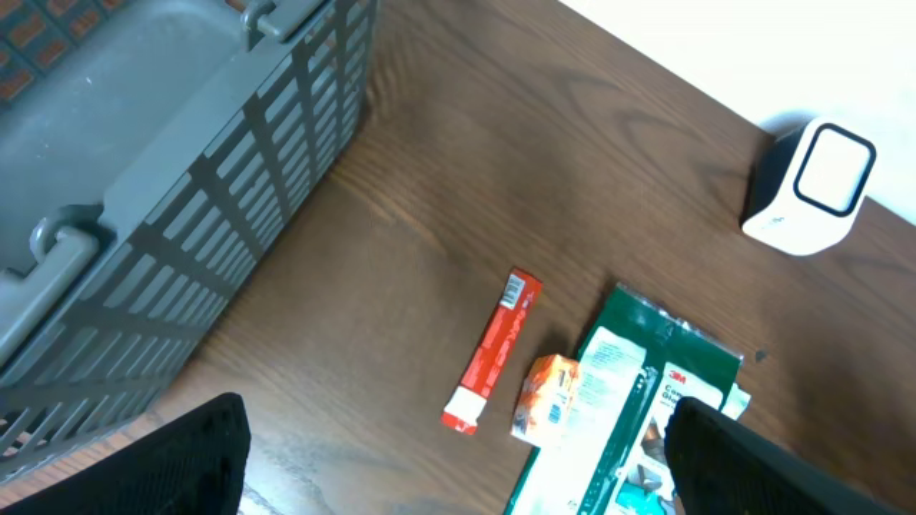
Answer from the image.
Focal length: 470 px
How far forward along the gripper's pointing direction does the grey basket at (150, 242) sit relative to the gripper's fingertips (centimetres)? No need to be exact. Reply in plain English.
11 cm more.
Is the grey basket at (150, 242) located at the right of the gripper, in this picture?
no
